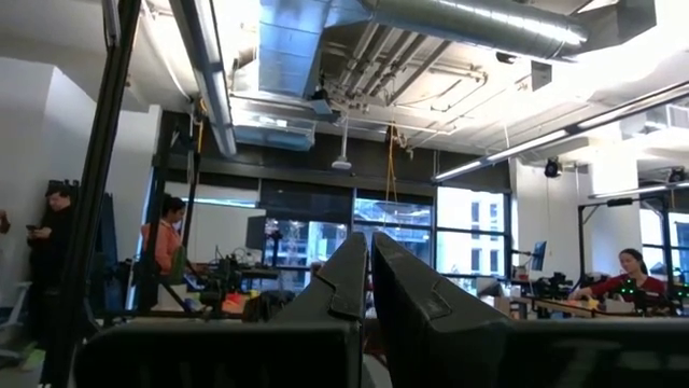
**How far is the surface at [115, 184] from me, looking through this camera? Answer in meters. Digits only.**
3.528

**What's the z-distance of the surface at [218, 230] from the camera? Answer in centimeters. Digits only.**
463.4

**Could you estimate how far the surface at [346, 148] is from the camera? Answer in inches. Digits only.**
200.5

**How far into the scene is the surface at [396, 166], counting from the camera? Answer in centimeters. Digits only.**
518.2

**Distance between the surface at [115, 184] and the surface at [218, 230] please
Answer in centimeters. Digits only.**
140.5

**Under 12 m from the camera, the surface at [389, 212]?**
Yes

